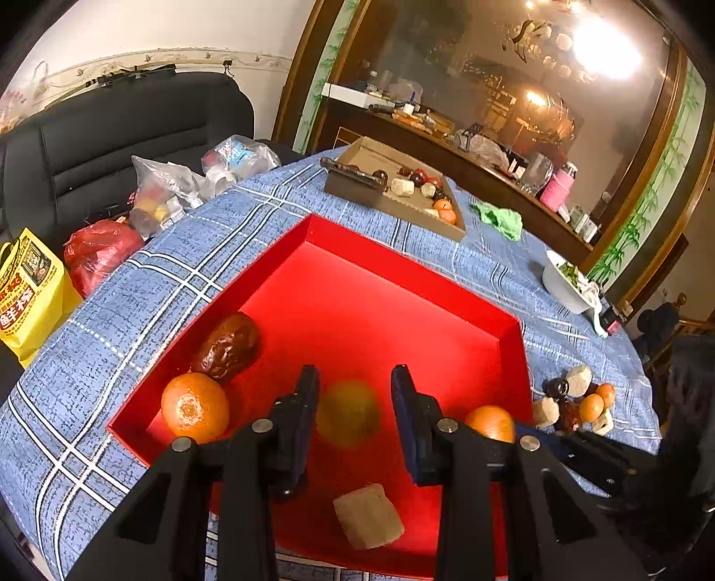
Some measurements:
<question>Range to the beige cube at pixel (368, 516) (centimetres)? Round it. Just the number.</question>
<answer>10</answer>
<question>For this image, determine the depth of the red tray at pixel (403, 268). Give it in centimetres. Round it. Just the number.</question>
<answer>25</answer>
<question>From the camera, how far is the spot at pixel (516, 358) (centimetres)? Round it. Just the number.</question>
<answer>22</answer>
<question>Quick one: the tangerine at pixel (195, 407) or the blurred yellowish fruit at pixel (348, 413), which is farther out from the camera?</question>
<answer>blurred yellowish fruit</answer>
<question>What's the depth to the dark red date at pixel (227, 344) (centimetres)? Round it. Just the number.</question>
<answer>14</answer>
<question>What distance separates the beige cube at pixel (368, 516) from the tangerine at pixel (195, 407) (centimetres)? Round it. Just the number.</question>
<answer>9</answer>
